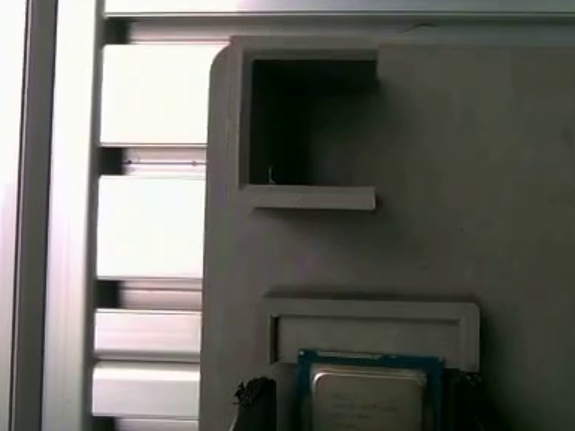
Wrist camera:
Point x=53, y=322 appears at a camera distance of 7.4 in.
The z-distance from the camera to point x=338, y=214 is 6.6 in.
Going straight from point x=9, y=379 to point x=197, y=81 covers 4.2 in.
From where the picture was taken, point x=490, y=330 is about 6.5 in away.
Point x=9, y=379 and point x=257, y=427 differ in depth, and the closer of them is point x=257, y=427.
